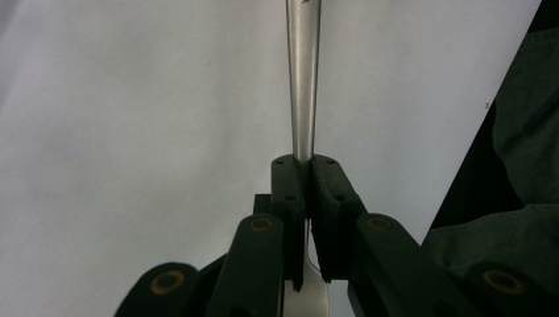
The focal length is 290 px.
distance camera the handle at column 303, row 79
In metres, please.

0.086 metres

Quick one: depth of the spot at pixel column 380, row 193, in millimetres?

152 millimetres

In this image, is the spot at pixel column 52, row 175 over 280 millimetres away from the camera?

No

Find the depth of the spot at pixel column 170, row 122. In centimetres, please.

13.8 centimetres

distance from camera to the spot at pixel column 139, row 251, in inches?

5.5 inches

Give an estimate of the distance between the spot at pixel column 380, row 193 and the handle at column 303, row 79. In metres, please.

0.091 metres

